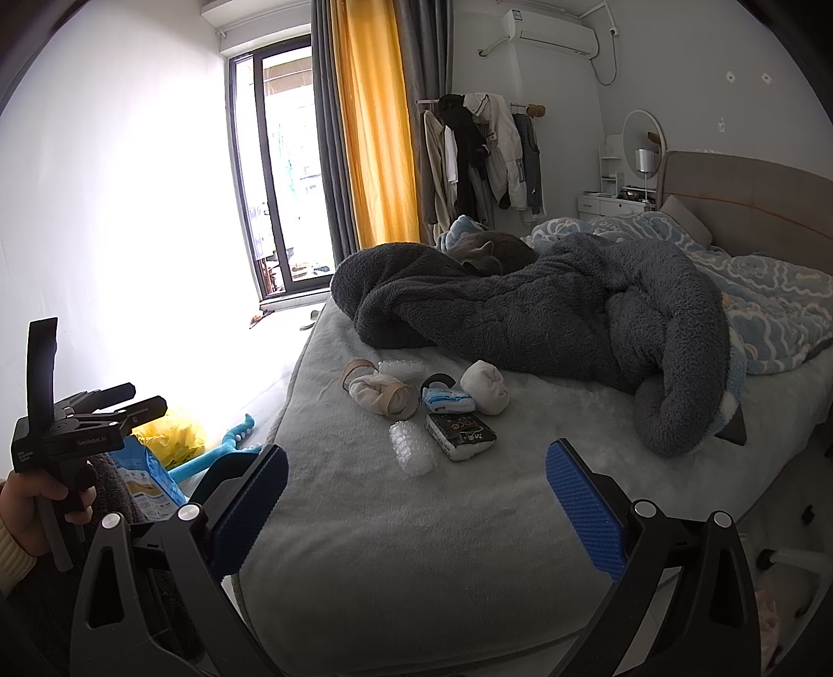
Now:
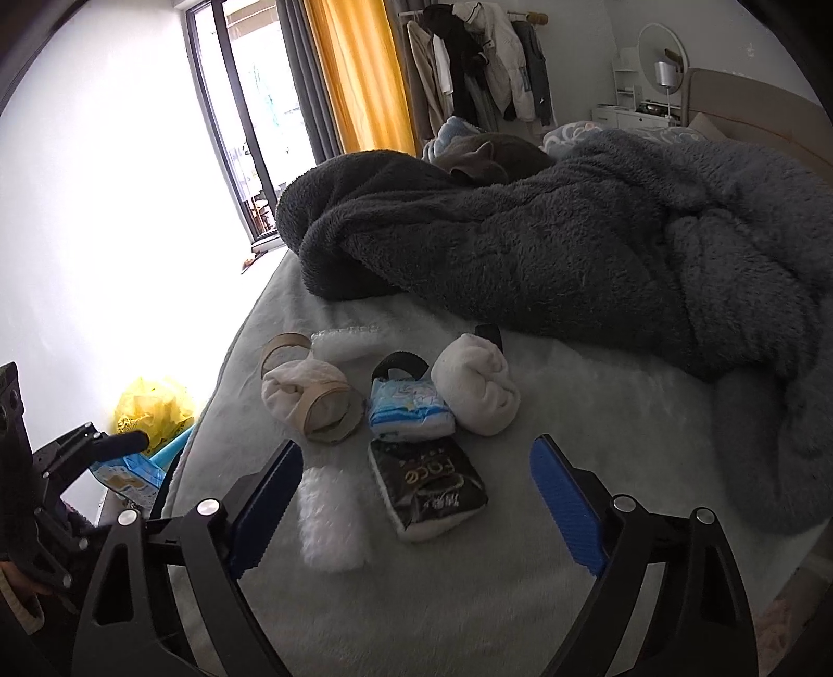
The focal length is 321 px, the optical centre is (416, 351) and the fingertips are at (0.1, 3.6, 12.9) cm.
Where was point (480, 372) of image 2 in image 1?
[489, 376]
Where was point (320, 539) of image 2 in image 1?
[411, 449]
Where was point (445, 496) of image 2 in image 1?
[474, 434]
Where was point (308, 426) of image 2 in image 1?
[389, 408]
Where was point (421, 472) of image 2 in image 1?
[460, 424]
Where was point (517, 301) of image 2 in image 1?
[507, 350]
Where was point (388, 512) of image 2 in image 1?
[443, 444]
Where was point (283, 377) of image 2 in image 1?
[370, 380]
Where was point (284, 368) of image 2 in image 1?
[368, 376]
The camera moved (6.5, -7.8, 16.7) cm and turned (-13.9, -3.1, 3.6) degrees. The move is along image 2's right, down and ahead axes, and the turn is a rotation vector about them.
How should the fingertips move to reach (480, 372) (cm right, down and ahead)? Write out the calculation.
Same point in image 1: (489, 376)
Lens distortion: small
Corrected for the turn = (489, 376) rotated by (13.9, 3.1, -3.6) degrees = (508, 292)
Parallax in y = 292 − 372 = -80 px
Pixels from centre = 292 − 351 = -59 px
Depth = (focal length × move down − pixels from centre × move ahead) / parallax = (321 × (-7.8) − (-59) × 16.7) / (-80) = (-2503.8 − (-985.3)) / (-80) = -1518.5 / (-80) = 19.0 cm
Right of the camera = (x − centre x) × depth / focal length = (480 − 416) × 19.0 / 321 = 3.8 cm
Down from the camera = (y − centre y) × depth / focal length = (372 − 351) × 19.0 / 321 = 1.2 cm
From the fingertips = (right, down, depth) − fingertips = (3.8, 1.2, 19.0) − (0.1, 3.6, 12.9) = (3.7, -2.4, 6.1) cm
Between the fingers? no
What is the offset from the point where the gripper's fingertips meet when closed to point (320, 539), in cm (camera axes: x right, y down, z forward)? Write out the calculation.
Same point in image 1: (411, 449)
Lens distortion: too large to triangulate
Depth by eye ≈ 14.2 cm
Right of the camera ≈ -5.0 cm
Down from the camera ≈ 9.9 cm
From the fingertips = (right, down, depth) − fingertips = (-5.0, 9.9, 14.2) − (0.1, 3.6, 12.9) = (-5.1, 6.3, 1.3) cm
Between the fingers? no
